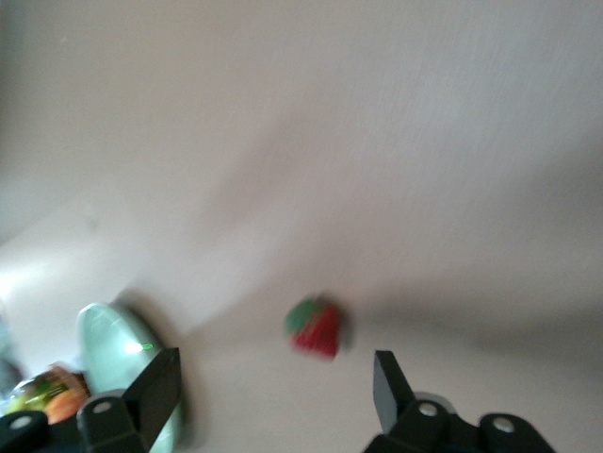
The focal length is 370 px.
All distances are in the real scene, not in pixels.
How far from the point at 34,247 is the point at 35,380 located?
23.6 centimetres

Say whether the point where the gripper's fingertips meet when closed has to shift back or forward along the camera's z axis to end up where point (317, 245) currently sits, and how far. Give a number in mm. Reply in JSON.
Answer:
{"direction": "forward", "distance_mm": 70}

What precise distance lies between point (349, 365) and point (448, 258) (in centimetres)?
10.5

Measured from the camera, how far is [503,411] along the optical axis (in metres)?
0.182

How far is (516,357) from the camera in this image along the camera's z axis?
172 millimetres

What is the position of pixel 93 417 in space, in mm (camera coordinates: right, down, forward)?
(-60, 54, 103)

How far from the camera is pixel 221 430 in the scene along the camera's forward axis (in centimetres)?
36.8

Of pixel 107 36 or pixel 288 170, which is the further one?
pixel 107 36

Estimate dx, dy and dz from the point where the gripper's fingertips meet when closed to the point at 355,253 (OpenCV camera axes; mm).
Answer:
(41, -45, 53)

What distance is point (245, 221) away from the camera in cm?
27.1

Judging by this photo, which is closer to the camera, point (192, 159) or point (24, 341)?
point (192, 159)

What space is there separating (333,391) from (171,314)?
0.201 meters

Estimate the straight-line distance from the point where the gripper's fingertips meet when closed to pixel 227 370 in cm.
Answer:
19.5

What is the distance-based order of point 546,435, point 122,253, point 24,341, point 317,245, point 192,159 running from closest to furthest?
point 546,435, point 317,245, point 192,159, point 122,253, point 24,341

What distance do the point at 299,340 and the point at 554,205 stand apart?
15.8 cm

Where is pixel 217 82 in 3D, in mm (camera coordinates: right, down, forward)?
(-61, -102, 256)

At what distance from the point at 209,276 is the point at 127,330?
0.153m

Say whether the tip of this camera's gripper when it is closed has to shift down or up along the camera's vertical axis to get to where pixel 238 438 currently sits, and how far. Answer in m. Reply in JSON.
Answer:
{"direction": "down", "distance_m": 0.143}

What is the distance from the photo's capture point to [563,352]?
159 mm

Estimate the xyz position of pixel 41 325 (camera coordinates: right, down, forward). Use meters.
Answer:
(-0.528, 0.195, 0.727)

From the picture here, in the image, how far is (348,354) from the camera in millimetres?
238

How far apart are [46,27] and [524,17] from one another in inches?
18.51

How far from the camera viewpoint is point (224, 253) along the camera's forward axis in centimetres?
29.6

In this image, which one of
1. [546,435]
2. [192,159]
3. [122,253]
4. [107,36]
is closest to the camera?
[546,435]

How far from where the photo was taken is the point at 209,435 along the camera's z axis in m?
0.387

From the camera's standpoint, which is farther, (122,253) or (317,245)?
(122,253)

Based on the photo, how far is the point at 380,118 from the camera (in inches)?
7.39
